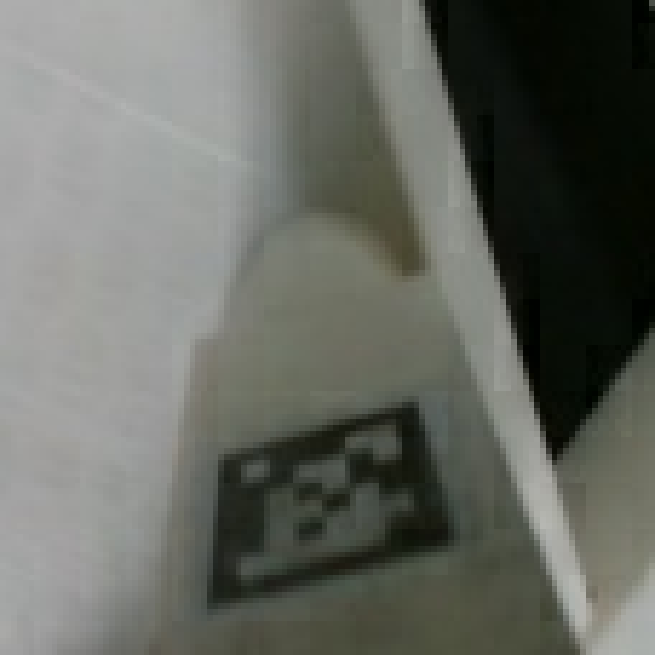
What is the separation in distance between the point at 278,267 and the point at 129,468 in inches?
1.17

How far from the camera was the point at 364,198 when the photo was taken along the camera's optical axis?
0.134 meters

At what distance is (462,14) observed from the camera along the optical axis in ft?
0.431

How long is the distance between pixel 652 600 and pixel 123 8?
0.278 ft

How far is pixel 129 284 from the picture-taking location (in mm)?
134

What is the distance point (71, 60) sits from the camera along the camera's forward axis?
0.422 ft

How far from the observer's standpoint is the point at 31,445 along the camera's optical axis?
137 millimetres

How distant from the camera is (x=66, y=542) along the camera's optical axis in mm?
140

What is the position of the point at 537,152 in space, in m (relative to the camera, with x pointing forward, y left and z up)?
(0.135, -0.030, 0.014)

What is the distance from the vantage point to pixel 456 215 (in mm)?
119

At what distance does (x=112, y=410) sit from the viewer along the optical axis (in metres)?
0.137

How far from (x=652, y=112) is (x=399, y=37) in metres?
0.037

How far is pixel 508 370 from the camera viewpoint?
123 millimetres

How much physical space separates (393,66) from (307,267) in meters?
0.020

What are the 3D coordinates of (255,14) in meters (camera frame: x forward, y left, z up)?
(0.129, 0.010, 0.025)

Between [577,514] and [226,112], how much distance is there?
0.197 ft

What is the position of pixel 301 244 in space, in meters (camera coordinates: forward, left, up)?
(0.134, 0.004, 0.007)

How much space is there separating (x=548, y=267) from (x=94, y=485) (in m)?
0.071
